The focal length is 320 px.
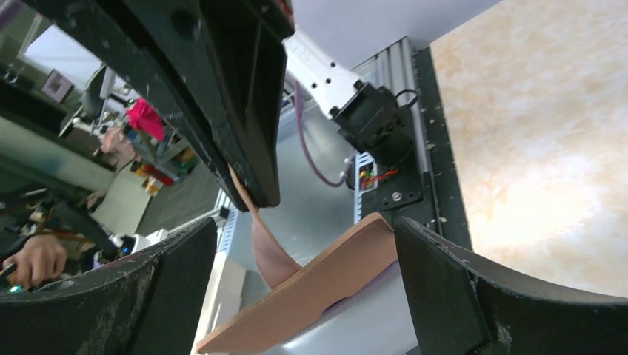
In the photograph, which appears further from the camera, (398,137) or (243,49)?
(398,137)

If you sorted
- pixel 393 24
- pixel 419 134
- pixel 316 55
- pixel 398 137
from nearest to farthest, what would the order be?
pixel 316 55, pixel 398 137, pixel 419 134, pixel 393 24

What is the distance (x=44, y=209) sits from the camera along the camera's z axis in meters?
0.750

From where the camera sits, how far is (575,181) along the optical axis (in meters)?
0.339

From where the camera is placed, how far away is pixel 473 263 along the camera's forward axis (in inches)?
3.61

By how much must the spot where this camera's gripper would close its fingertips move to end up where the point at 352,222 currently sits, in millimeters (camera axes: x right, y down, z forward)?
(66, 48, 367)

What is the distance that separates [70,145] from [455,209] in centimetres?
578.3

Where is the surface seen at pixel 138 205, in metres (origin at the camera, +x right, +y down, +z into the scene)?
(-2.317, 0.345, 4.187)

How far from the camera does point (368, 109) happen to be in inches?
16.58

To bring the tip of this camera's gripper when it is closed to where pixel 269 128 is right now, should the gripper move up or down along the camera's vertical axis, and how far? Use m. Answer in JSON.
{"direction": "up", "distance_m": 0.045}

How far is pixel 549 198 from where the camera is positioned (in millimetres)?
347

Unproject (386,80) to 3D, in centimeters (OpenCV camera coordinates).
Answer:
(14.7, -20.0, 64.8)

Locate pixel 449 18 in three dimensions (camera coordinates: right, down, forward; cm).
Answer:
(27.0, -32.2, 63.1)

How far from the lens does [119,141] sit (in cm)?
293.8

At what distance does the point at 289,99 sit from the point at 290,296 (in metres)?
0.727

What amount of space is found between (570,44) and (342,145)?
37.6cm

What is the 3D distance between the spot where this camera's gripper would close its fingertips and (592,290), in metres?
0.302

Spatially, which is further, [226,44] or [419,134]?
[419,134]

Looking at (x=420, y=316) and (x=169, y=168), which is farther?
(x=169, y=168)

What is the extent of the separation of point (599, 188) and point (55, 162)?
229.01 inches

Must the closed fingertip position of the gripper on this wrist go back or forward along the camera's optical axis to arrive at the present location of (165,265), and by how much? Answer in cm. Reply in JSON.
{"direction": "back", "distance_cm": 5.3}

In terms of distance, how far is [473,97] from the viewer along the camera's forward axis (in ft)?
1.592

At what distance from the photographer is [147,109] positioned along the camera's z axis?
2633 mm

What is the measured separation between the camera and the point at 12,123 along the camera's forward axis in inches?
165.56

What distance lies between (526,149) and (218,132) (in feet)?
1.324

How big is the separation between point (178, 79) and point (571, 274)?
372 mm

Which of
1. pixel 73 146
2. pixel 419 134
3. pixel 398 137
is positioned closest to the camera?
pixel 398 137
